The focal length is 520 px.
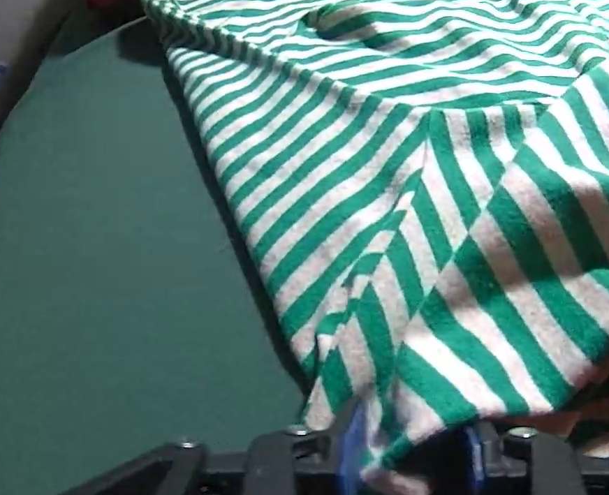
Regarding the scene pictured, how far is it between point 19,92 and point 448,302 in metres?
0.808

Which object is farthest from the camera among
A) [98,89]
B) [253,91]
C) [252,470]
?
[98,89]

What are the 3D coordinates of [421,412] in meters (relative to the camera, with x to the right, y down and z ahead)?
(0.027, 0.039, 0.116)

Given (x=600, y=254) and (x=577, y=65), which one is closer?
(x=600, y=254)

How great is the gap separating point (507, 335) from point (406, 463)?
42mm

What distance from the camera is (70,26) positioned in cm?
56.2

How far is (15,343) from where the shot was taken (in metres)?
0.256

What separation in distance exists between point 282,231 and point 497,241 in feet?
0.391

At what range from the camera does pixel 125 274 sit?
260mm

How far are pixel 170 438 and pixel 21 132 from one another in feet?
1.144

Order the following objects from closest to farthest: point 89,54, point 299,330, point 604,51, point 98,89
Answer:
point 299,330 → point 604,51 → point 98,89 → point 89,54

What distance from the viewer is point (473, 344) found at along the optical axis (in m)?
0.124

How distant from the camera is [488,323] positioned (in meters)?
0.127

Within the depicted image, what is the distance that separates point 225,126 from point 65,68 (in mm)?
295

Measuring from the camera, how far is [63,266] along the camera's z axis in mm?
280

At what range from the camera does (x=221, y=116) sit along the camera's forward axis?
30.5cm

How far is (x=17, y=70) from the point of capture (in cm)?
69.6

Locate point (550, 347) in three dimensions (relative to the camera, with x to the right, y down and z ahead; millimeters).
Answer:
(61, 25, 118)

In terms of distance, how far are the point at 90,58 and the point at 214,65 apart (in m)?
0.201

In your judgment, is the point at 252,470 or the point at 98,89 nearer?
the point at 252,470

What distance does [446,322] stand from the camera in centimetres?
13.0

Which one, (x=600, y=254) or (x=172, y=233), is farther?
(x=172, y=233)

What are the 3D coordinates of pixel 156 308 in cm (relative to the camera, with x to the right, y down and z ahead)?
(-7.1, 2.8, 24.0)
